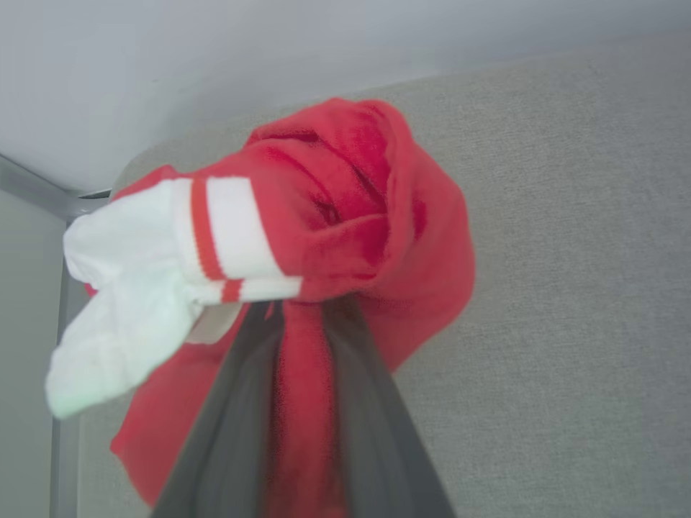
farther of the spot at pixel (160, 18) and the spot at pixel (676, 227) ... The spot at pixel (160, 18).
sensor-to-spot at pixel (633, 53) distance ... 31.9 centimetres.
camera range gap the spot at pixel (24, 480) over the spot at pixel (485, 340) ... 29.0 centimetres.
